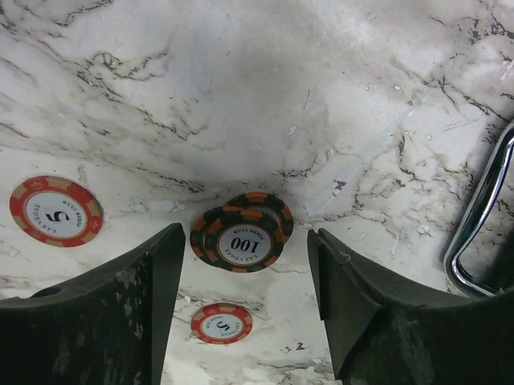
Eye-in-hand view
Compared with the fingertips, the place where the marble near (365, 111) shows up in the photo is higher.
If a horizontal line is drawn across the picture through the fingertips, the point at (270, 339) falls below it.
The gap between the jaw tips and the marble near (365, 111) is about 3in.
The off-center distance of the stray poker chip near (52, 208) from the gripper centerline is 4in to the left.
